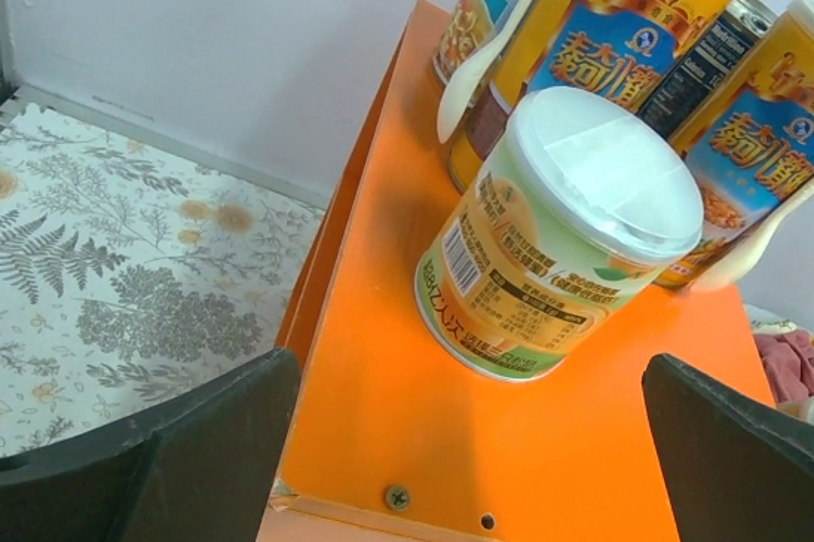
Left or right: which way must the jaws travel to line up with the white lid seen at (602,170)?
Right, I think.
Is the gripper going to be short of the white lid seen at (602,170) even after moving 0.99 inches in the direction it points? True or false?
True
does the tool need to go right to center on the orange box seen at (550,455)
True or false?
True
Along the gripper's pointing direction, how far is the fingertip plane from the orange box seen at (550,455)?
I'd say 1.1 centimetres.
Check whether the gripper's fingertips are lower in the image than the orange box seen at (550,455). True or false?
False.
